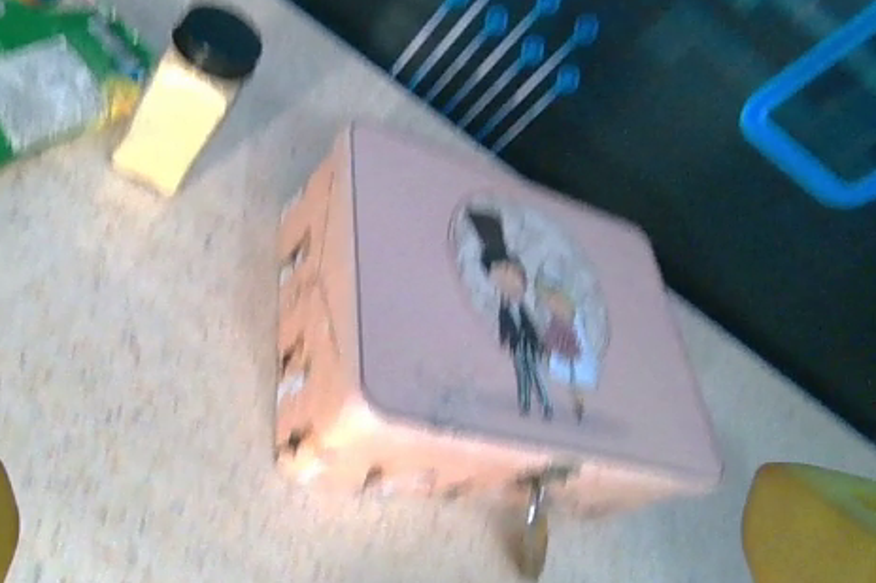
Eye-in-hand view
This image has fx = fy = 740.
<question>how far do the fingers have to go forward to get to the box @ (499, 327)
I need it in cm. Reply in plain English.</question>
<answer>For the fingertips to be even with the box @ (499, 327), the arm must advance 24.9 cm.</answer>
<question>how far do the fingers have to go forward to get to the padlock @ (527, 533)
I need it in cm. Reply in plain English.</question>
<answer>For the fingertips to be even with the padlock @ (527, 533), the arm must advance 21.2 cm.</answer>
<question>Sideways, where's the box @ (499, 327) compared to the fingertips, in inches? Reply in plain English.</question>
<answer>The left/right gap between the gripper fingers and the box @ (499, 327) measures 2.5 in to the right.</answer>
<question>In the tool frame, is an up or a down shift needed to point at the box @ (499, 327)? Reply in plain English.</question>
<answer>For pointing at the box @ (499, 327), the required vertical shift in the gripper's own frame is down.</answer>
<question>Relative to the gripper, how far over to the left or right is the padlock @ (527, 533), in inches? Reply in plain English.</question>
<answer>Lining my fingers up with the padlock @ (527, 533) takes a sideways move of 3.2 in to the right.</answer>
